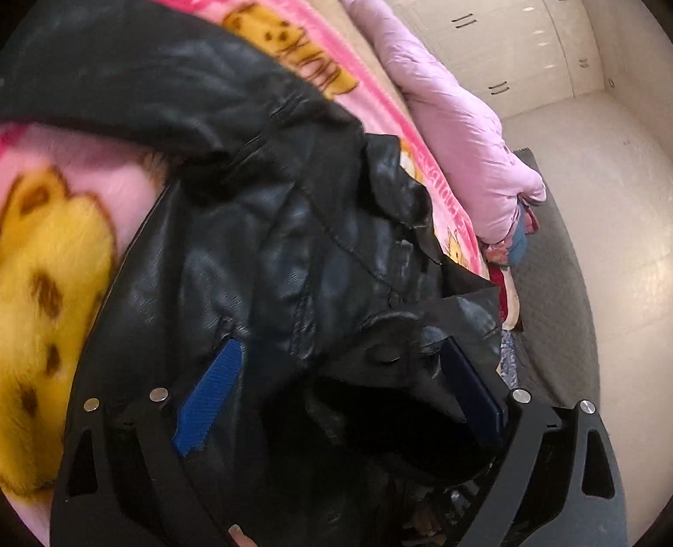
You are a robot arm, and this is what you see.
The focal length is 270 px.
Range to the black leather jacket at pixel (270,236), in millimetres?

Somewhere near 170 millimetres.

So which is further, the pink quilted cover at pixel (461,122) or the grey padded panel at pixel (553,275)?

The grey padded panel.

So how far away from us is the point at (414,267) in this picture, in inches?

About 14.1 inches.

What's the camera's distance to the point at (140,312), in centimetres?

8.9 centimetres from the camera.

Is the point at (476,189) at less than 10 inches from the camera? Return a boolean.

False

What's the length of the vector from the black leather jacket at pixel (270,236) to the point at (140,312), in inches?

Roughly 3.9 inches.

